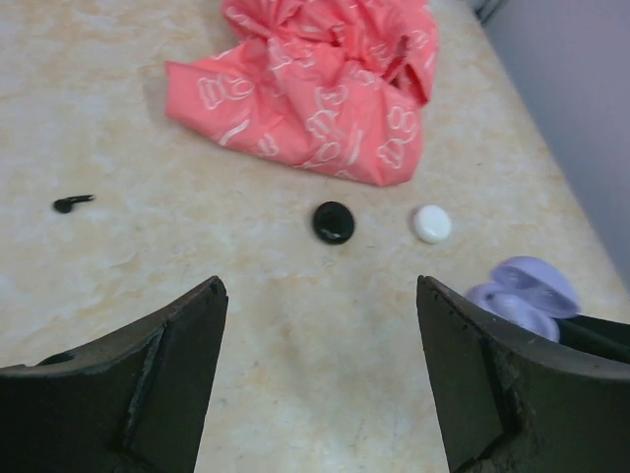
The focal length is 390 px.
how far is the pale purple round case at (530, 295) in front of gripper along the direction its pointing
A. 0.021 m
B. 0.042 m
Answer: A. 0.021 m
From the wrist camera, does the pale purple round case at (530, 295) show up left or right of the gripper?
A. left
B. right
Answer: B. right
